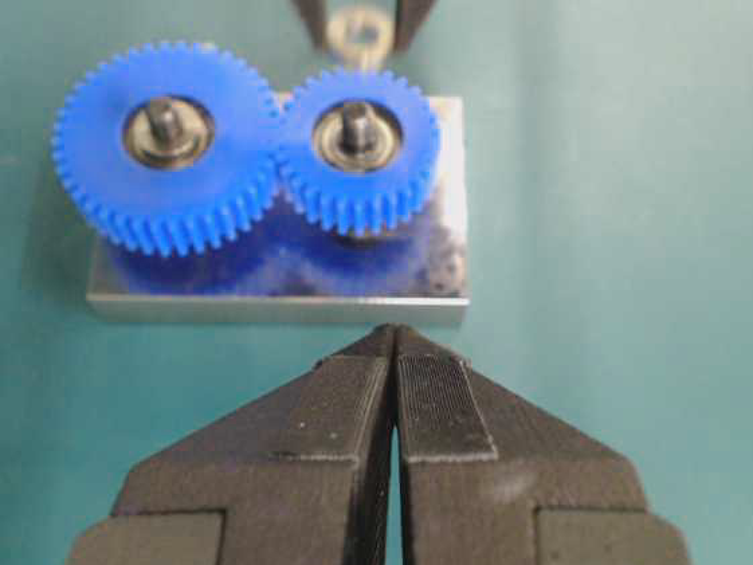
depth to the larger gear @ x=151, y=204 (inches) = 11.7
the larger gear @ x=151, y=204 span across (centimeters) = 8.0
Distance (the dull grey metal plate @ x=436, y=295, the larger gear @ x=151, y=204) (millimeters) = 112
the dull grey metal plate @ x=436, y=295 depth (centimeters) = 33.7
